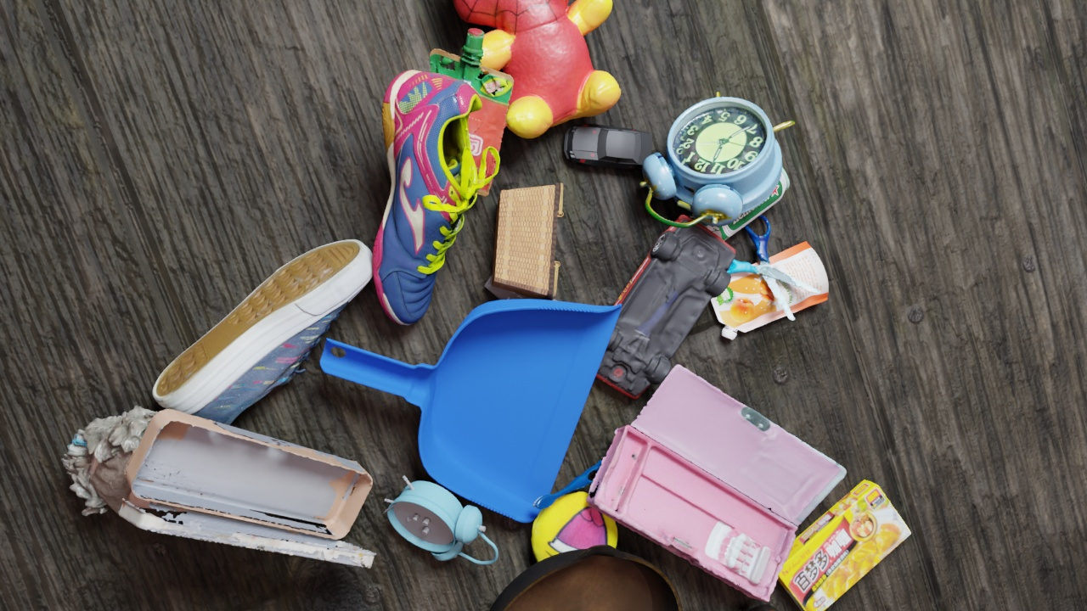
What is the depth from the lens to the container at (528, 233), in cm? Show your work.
Edge pixels: (532, 186), (523, 295)
True span parallel to the image plane ≈ 10.8 cm
Apparent span = √((532 - 523)² + (295 - 186)²) = 109 px
Focal length ≈ 780 px
Depth = focal length · true span / apparent span = 780 · 10.8 / 109 = 77.3 cm
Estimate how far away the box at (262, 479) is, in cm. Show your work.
Edge pixels: (127, 464), (362, 505)
True span parallel to the image plane ≈ 21.3 cm
Apparent span = √((362 - 127)² + (505 - 464)²) = 239 px
Depth = focal length · true span / apparent span = 780 · 21.3 / 239 = 69.5 cm
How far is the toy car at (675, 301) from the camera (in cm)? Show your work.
Edge pixels: (711, 231), (609, 385)
True span parallel to the image plane ≈ 19.0 cm
Apparent span = √((711 - 609)² + (385 - 231)²) = 185 px
Depth = focal length · true span / apparent span = 780 · 19.0 / 185 = 80.1 cm
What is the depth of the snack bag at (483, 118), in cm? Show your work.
Edge pixels: (434, 48), (487, 156)
True span parallel to the image plane ≈ 11.2 cm
Apparent span = √((487 - 434)² + (156 - 48)²) = 120 px
Depth = focal length · true span / apparent span = 780 · 11.2 / 120 = 72.8 cm
